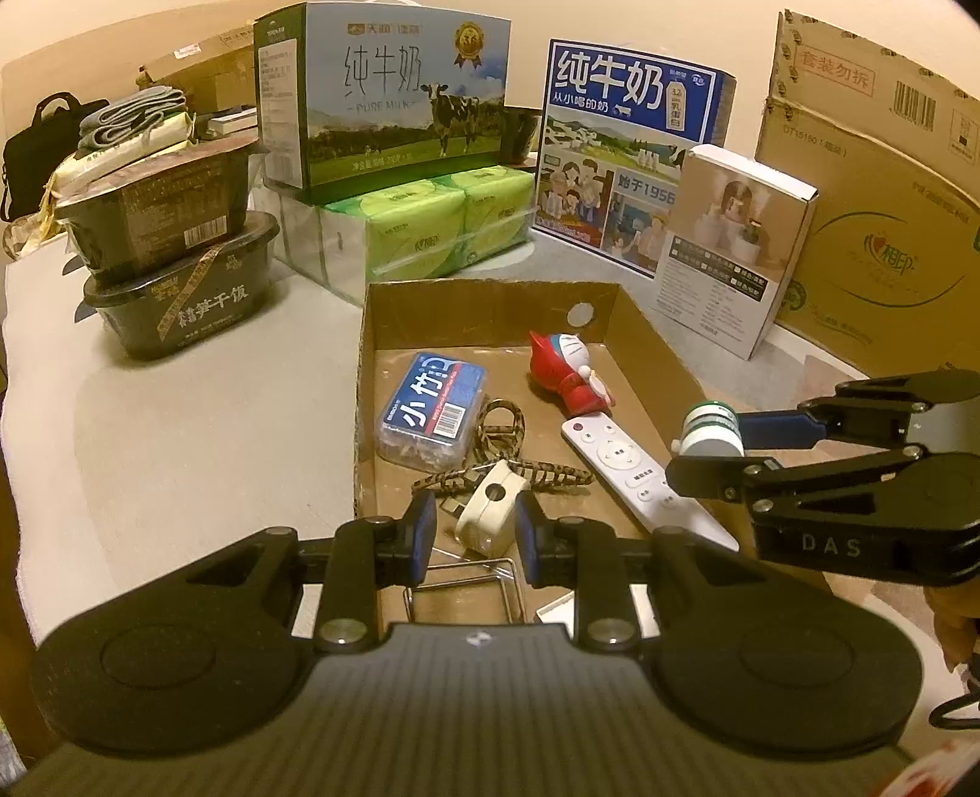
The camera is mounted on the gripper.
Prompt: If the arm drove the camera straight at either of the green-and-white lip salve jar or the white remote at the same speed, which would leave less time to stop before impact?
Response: the green-and-white lip salve jar

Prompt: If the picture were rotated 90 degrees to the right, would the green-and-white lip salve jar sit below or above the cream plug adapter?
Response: below

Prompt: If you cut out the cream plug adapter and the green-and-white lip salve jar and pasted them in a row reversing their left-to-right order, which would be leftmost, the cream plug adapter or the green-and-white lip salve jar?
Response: the green-and-white lip salve jar

